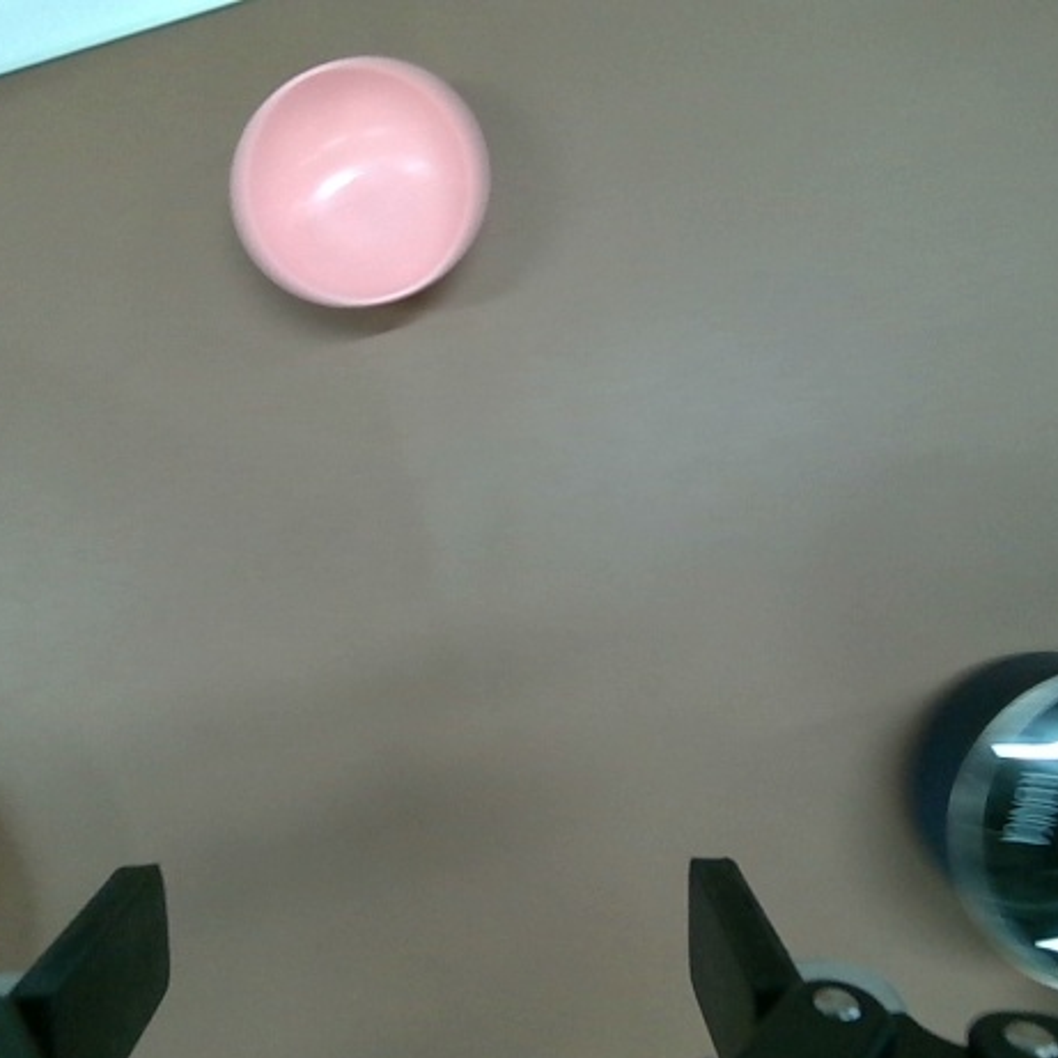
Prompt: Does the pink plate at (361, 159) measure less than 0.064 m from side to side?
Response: no

